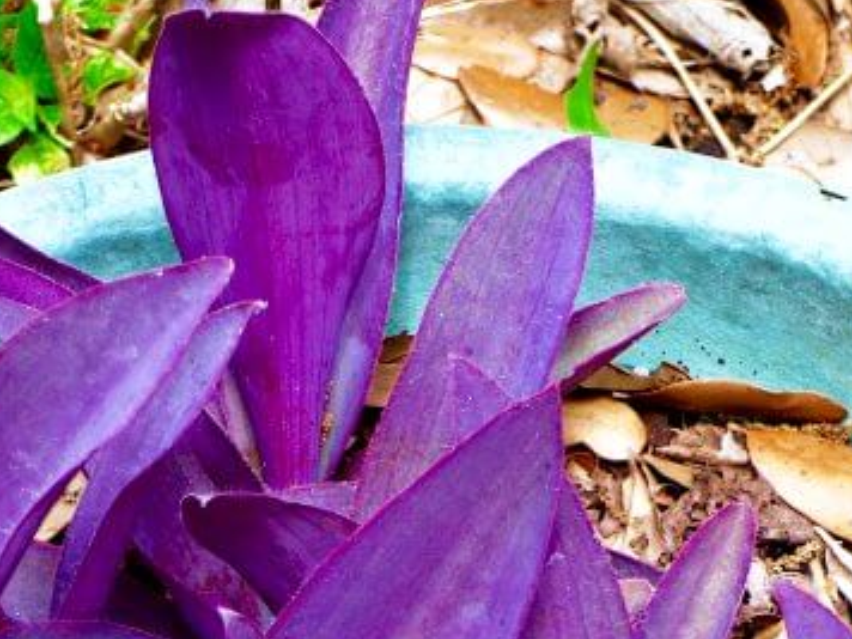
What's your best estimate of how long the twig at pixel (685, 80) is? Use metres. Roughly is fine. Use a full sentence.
The estimate for the length of the twig at pixel (685, 80) is 0.05 m.
